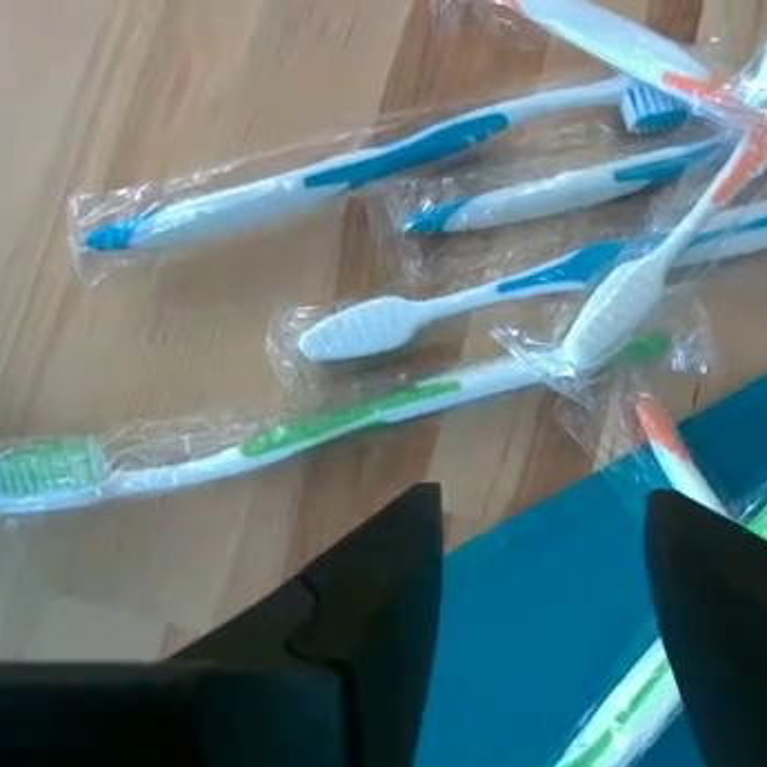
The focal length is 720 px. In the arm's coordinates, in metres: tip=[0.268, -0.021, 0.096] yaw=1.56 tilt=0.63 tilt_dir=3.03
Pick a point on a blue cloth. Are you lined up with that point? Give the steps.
Blue cloth: pixel (548, 614)
Going straight down, the gripper lands at: (494, 565)
Gap right in the image ≈ 0.015 m
Gap up in the image ≈ -0.013 m
Image right, in the arm's axes = (cos(yaw), sin(yaw)) = (cos(1.56), sin(1.56)) = (0.011, 1.000)
Image up, in the arm's axes = (-sin(yaw), cos(yaw)) = (-1.000, 0.011)
Move = gap right × image right + gap up × image up = 0.015 × (0.011, 1.000) + (-0.013) × (-1.000, 0.011) = (0.013, 0.015) m
New position = tip + move = (0.268, -0.021) + (0.013, 0.015) = (0.281, -0.006) m
Length of the move = √(0.013² + 0.015²) = 0.01985 m
Lined up (within 0.02 m)? 0.01985 < 0.02, so yes
